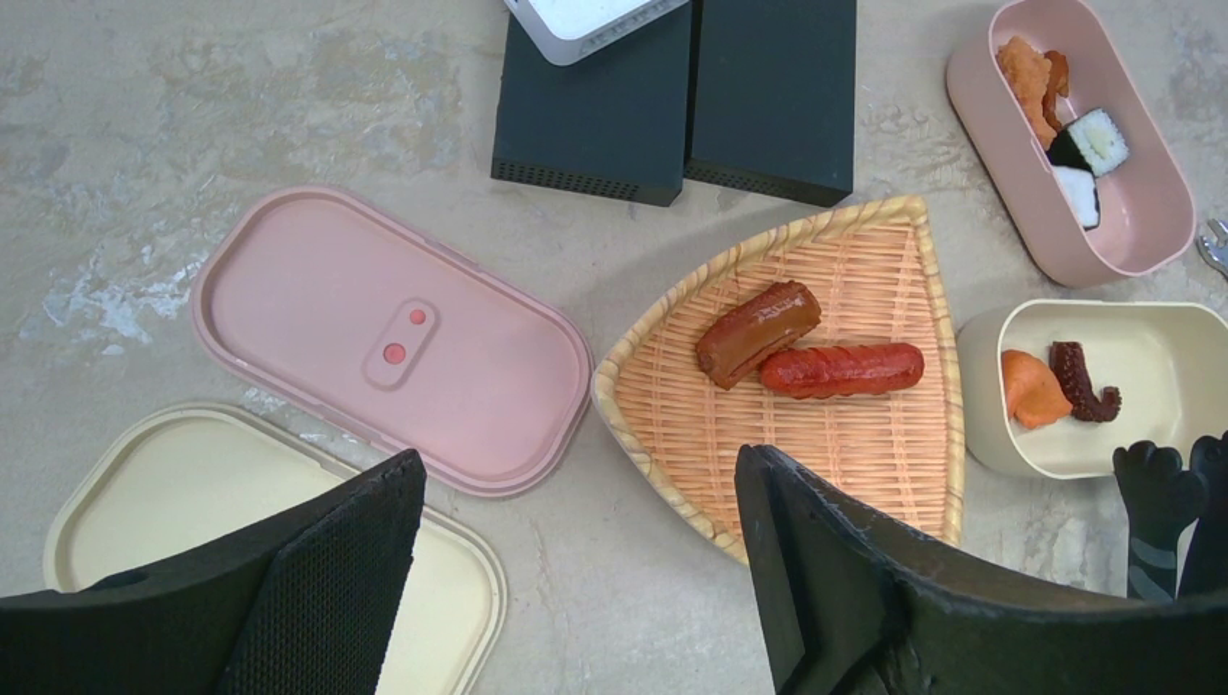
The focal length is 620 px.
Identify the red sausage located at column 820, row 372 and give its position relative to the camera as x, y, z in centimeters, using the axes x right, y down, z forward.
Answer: [10.2, 1.0, 32.3]
